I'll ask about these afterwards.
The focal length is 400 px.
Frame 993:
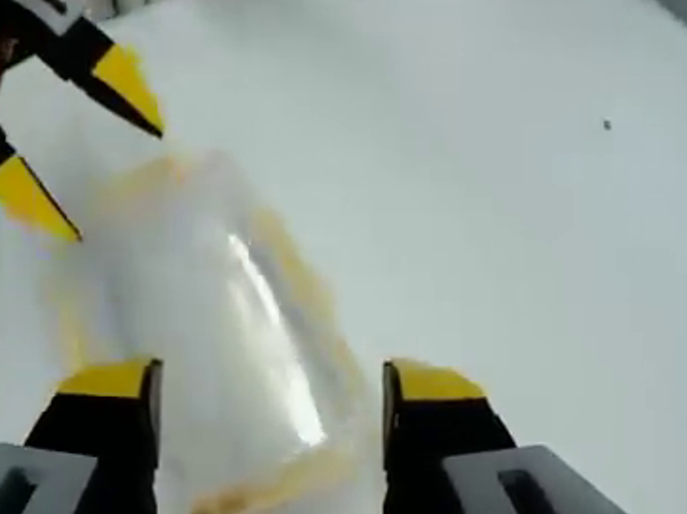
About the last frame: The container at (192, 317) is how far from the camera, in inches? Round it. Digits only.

9

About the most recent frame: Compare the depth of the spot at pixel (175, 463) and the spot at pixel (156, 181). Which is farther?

spot at pixel (156, 181)

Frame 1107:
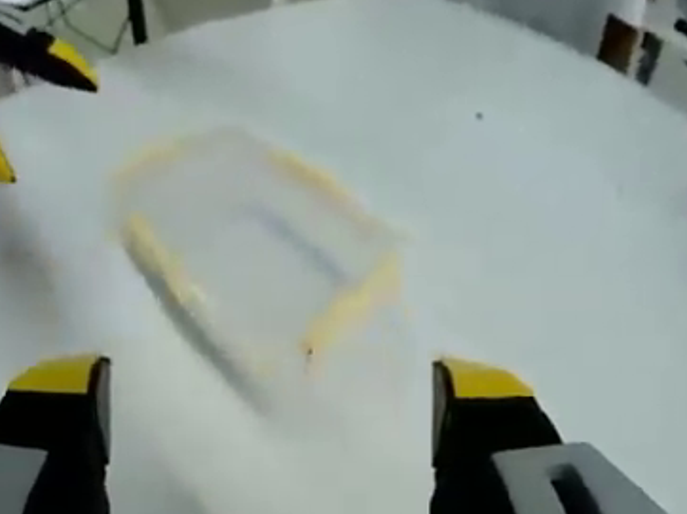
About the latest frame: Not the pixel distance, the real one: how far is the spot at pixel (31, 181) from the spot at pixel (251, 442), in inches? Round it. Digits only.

13

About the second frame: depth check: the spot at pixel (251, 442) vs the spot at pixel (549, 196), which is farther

spot at pixel (549, 196)

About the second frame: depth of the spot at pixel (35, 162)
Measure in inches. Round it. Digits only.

13

